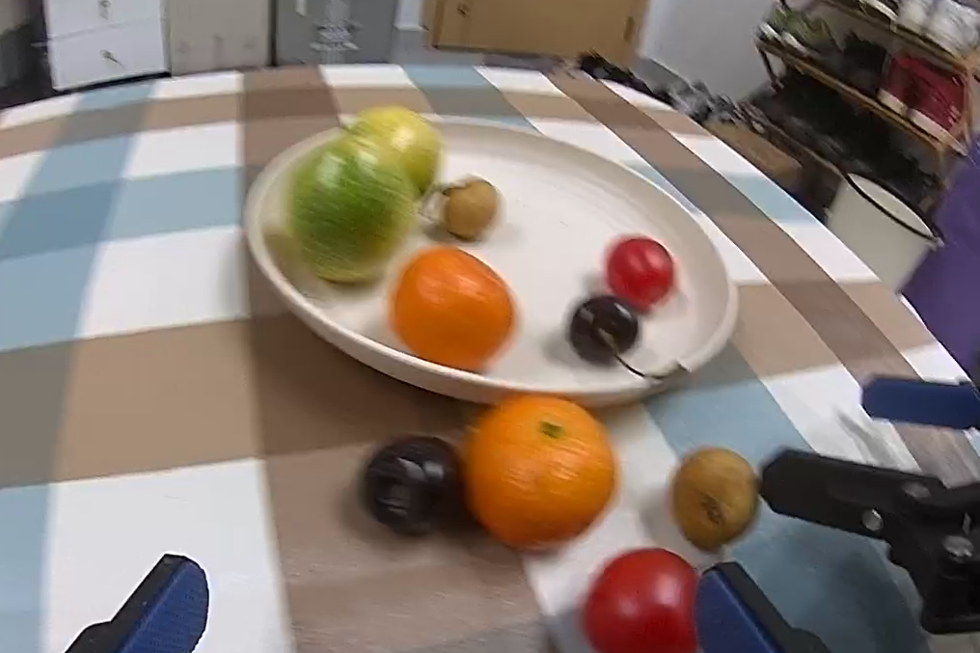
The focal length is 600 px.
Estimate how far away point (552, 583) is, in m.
0.152
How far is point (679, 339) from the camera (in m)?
0.220
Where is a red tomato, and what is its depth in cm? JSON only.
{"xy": [639, 611], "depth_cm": 12.2}
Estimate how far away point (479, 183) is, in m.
0.240
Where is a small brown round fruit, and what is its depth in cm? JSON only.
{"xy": [714, 493], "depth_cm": 15.2}
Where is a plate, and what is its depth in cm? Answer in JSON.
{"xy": [569, 202], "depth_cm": 29.1}
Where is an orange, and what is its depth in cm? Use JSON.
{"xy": [537, 458], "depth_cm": 14.0}
